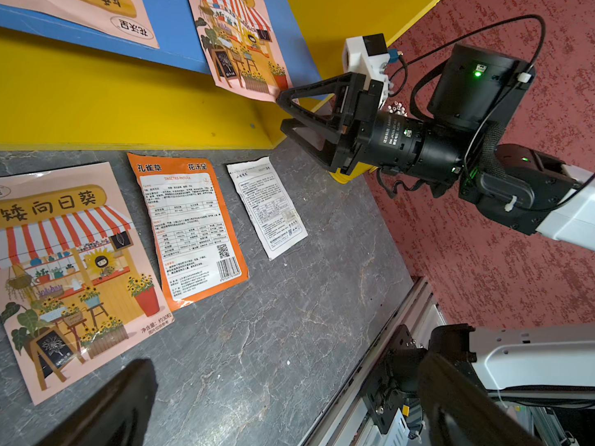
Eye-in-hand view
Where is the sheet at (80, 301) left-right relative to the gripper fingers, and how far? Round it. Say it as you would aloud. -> Left eighteen centimetres
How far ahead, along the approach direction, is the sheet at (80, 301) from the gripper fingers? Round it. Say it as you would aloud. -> Twelve centimetres
